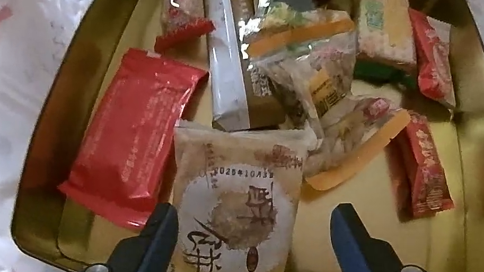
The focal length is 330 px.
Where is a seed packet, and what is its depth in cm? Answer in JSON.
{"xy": [183, 15], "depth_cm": 21.0}
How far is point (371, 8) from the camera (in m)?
0.237
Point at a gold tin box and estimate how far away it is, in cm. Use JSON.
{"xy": [466, 247], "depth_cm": 17.3}
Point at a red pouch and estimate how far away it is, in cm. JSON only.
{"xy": [118, 168], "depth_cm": 16.4}
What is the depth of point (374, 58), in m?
0.219
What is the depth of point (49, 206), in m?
0.149
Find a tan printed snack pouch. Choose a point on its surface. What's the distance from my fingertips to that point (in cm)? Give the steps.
Where the fingertips would meet: pixel (250, 203), depth: about 13.1 cm
Tan printed snack pouch: pixel (236, 187), depth: about 15.7 cm
Forward = object depth - fingertip depth = 15.7 - 13.1 = 2.6 cm
Right of the fingertips: about -0.7 cm
Down from the fingertips: about -0.1 cm
Straight-line distance = sqrt(forward^2 + right^2 + down^2) = sqrt(2.6^2 + (-0.7)^2 + (-0.1)^2) = 2.7 cm
